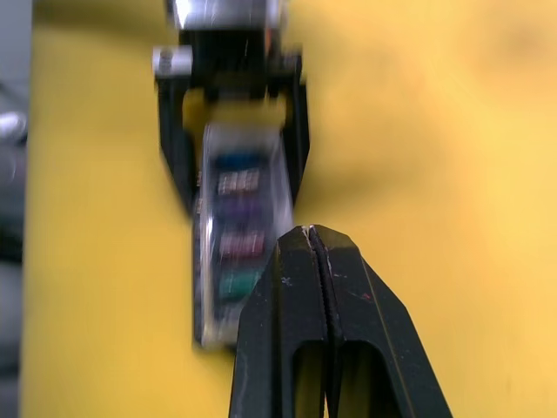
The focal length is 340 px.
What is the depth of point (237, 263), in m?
0.15
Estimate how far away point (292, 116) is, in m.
0.19
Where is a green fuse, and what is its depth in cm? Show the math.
Location: (237, 283)
Opposite edges: (240, 270), (240, 298)
Apparent span = 298 - 270 = 28 px
Actual span ≈ 1.2 cm
Depth = focal length * actual span / apparent span = 340 * 1.2 / 28 = 14.6 cm
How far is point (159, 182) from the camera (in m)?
0.19
